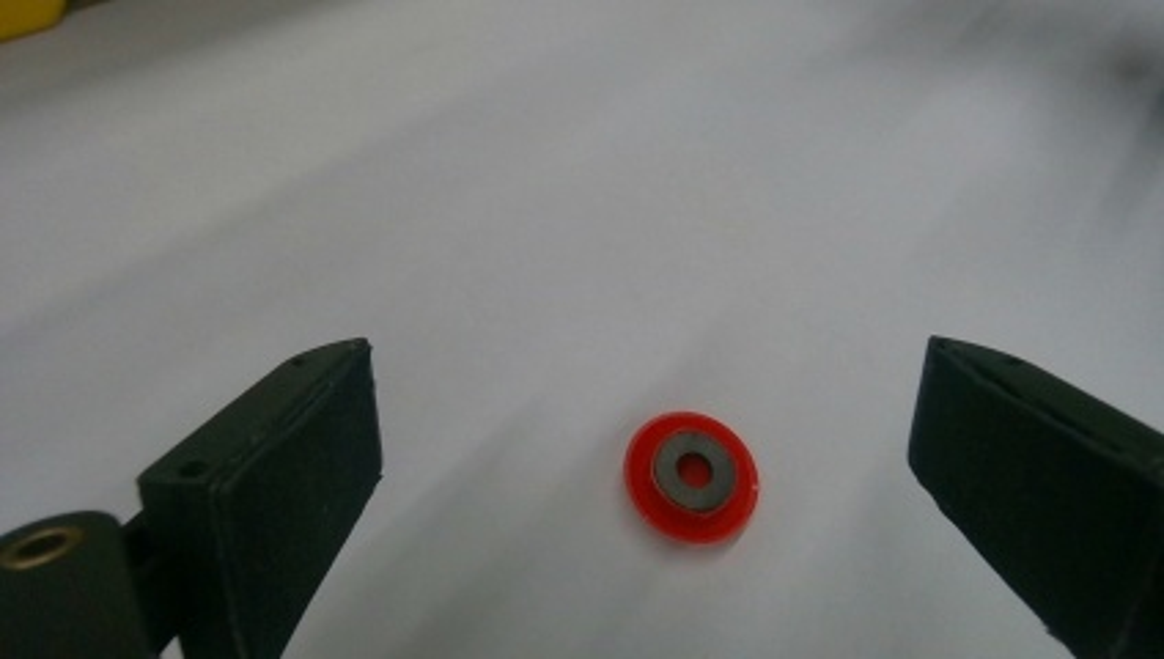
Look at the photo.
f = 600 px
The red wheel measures 2.9 cm across.
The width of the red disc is 3.0 cm.
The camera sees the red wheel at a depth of 13.2 cm.
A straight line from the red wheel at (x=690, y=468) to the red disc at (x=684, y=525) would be 1.3 cm long.
